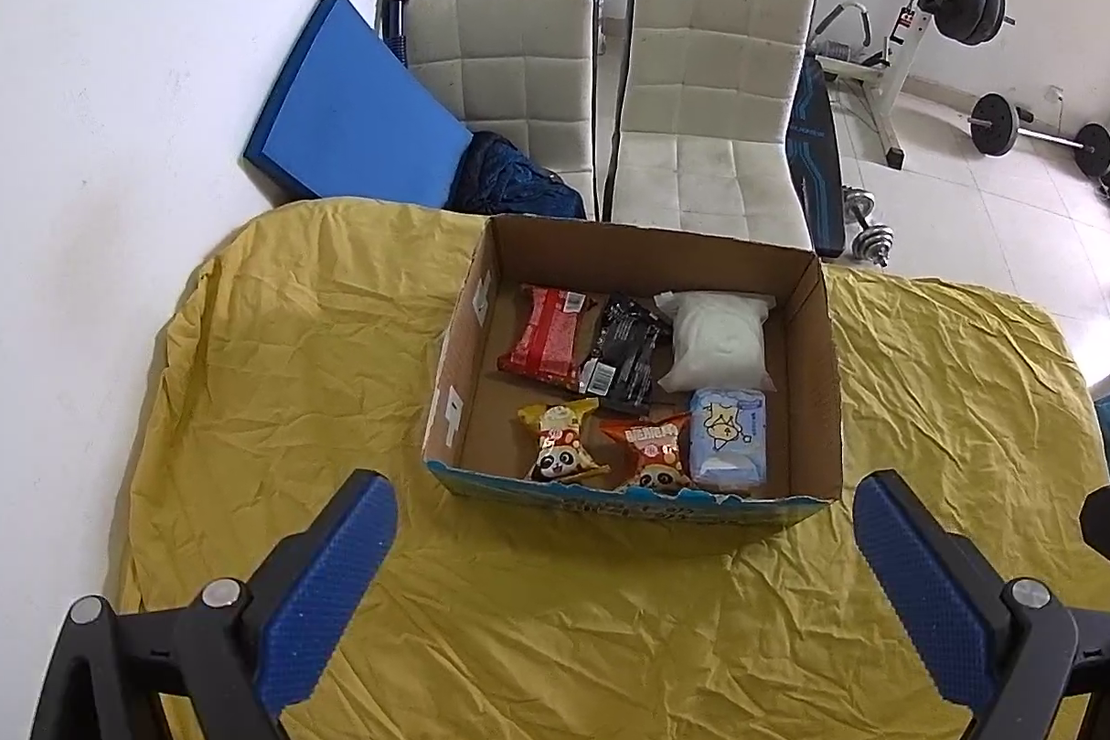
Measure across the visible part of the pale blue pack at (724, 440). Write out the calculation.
Real size ≈ 7.1 cm
Edge pixels: (688, 440), (765, 440)
Size in the image = 765 − 688 = 77 px
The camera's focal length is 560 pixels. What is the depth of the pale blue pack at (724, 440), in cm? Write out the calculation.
Distance = focal length × real size ÷ size in the image = 560 × 7.1 ÷ 77 = 51.6 cm
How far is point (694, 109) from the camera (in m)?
1.196
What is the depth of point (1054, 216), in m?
1.897
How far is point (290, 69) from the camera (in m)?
0.609
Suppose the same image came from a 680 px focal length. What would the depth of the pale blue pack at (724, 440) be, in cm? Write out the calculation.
Distance = focal length × real size ÷ size in the image = 680 × 7.1 ÷ 77 = 62.7 cm
